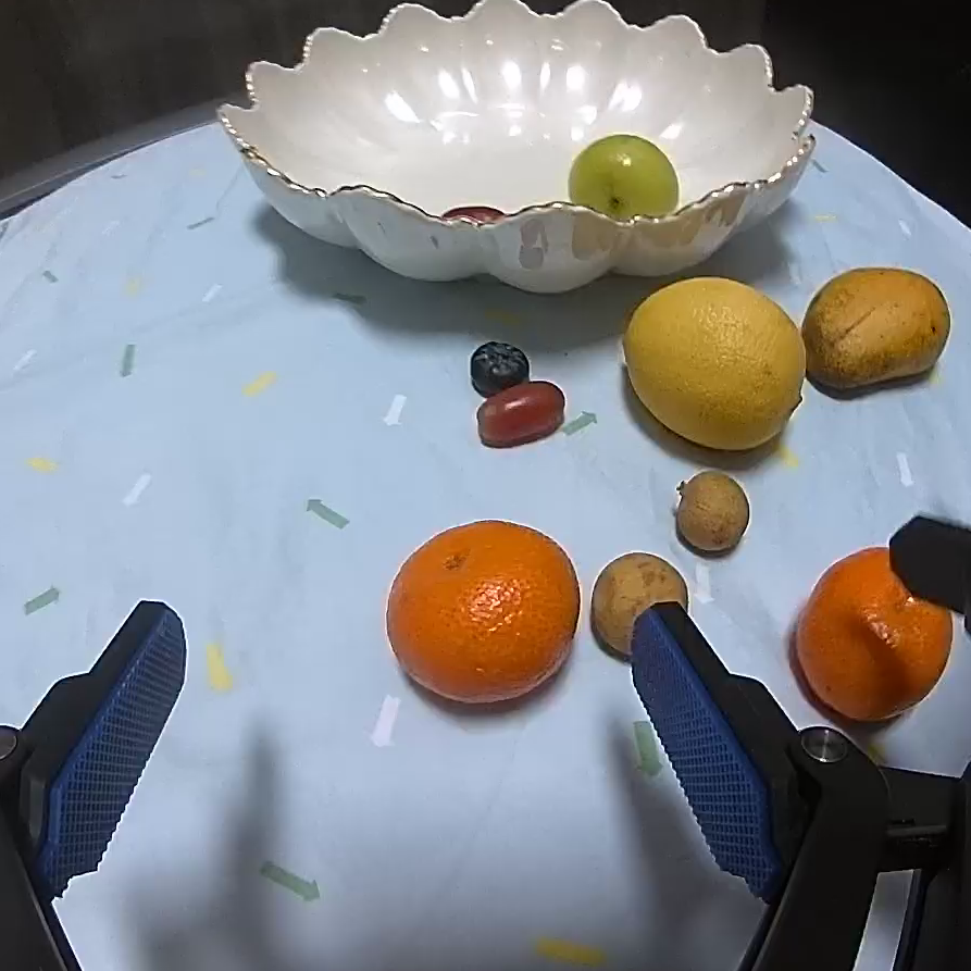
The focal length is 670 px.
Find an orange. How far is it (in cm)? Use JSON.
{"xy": [484, 602], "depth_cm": 14.3}
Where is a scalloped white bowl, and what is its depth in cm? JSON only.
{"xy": [412, 121], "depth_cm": 37.1}
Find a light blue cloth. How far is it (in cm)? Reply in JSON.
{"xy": [146, 376], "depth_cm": 25.8}
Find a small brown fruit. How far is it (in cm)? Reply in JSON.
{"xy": [635, 583], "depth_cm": 15.7}
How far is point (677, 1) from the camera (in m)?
0.654
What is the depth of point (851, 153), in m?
0.317
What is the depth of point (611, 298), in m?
0.263
